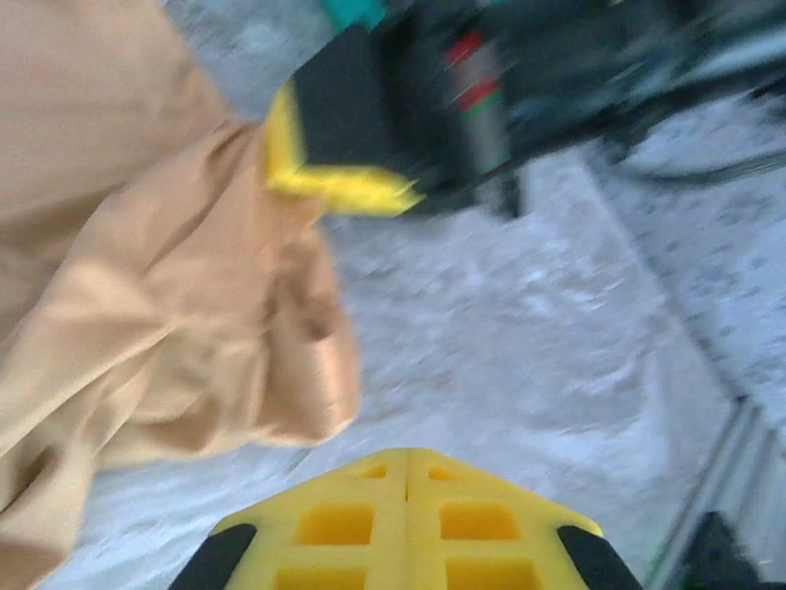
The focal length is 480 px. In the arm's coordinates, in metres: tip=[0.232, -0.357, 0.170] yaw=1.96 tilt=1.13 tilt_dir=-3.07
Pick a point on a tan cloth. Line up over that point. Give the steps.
Tan cloth: at (173, 322)
Spot straight below the gripper: (204, 546)
Error right in the picture ≈ -0.042 m
Error up in the picture ≈ 0.059 m
Picture right, in the arm's axes = (cos(yaw), sin(yaw)) = (cos(1.96), sin(1.96)) = (-0.379, 0.925)
Picture up, in the arm's axes = (-sin(yaw), cos(yaw)) = (-0.925, -0.379)
Move = error right × picture right + error up × picture up = -0.042 × (-0.379, 0.925) + 0.059 × (-0.925, -0.379) = (-0.039, -0.061) m
Goal = tip + move = (0.232, -0.357) + (-0.039, -0.061) = (0.193, -0.418) m
Distance to move = √((-0.039)² + (-0.061)²) = 0.072 m
Already lined up (within 0.02 m)? 0.072 ≥ 0.02, so no
